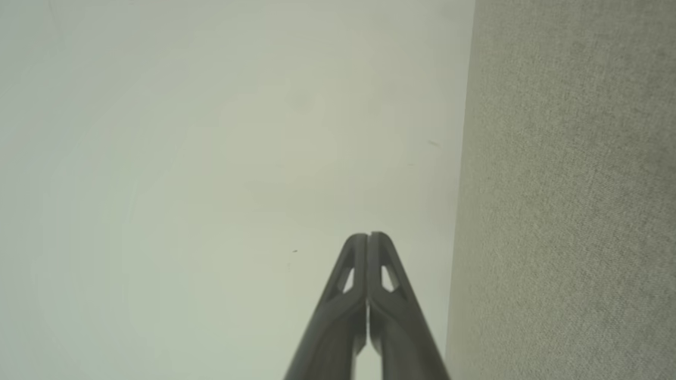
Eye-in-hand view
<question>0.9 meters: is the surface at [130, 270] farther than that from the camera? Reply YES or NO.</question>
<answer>NO</answer>
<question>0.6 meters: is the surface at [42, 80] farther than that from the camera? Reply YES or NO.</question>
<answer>NO</answer>
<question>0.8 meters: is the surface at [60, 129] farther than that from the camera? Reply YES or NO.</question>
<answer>NO</answer>
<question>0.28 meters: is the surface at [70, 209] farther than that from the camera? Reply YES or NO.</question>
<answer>YES</answer>
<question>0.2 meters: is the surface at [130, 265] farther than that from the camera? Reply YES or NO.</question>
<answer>YES</answer>
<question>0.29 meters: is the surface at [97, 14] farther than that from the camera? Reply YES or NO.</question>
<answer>YES</answer>
